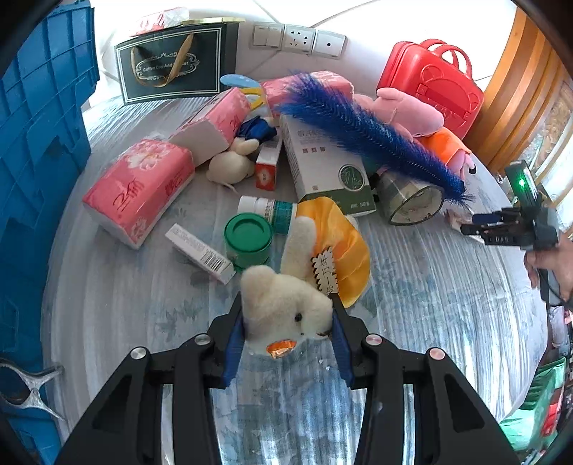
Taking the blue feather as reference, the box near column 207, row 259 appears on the left side in the photo.
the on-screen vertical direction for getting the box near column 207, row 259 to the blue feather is up
